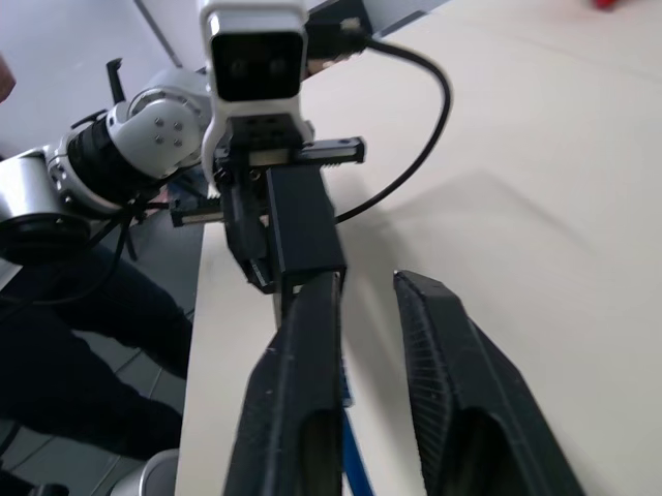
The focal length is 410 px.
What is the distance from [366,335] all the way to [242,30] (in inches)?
6.67

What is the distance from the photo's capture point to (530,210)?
10.23 inches

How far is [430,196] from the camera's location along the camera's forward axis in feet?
0.993

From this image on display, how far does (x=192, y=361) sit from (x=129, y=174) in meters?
0.138

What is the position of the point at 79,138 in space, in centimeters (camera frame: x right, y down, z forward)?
(-17.0, -7.5, 27.6)

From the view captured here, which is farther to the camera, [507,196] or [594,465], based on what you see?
[507,196]

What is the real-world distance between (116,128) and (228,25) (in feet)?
0.477

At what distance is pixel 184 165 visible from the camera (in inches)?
11.56

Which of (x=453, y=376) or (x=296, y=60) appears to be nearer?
(x=453, y=376)

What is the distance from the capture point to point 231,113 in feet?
0.638

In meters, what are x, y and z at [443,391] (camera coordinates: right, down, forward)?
(0.018, 0.022, 0.062)

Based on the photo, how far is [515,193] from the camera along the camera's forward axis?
0.274 m

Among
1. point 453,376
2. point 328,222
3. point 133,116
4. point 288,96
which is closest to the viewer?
point 453,376

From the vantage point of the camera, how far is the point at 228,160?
7.45 inches

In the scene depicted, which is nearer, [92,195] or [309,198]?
[309,198]

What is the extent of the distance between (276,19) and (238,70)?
2.6 cm

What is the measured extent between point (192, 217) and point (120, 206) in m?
0.127

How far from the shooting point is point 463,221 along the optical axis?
0.274 m

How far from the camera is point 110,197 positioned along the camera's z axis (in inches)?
11.49

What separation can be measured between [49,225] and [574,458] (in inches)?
12.74

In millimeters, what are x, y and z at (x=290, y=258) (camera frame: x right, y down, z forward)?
(-11, 3, 122)

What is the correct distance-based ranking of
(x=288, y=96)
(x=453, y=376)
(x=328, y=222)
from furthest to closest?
(x=288, y=96)
(x=328, y=222)
(x=453, y=376)

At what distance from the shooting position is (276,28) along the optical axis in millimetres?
162
